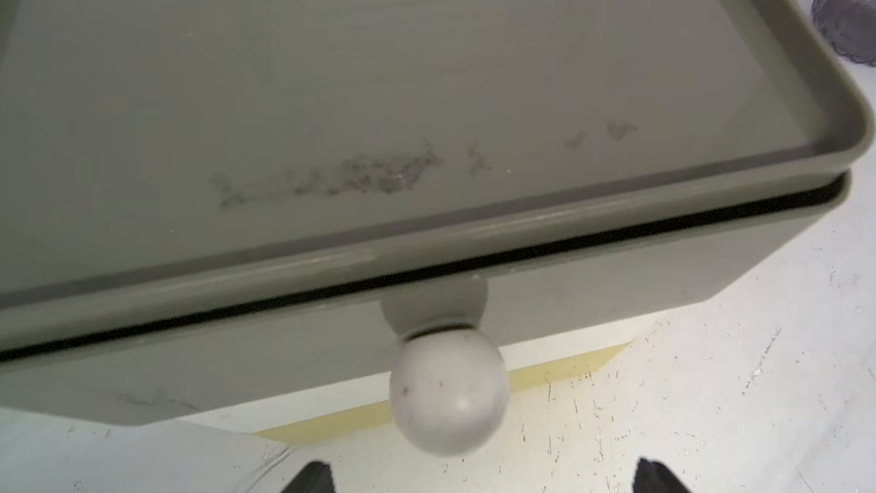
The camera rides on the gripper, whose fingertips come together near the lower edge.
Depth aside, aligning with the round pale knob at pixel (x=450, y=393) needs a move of 0.9 centimetres left and 1.3 centimetres up.
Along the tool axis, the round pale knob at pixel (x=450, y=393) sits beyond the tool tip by 1.2 centimetres.
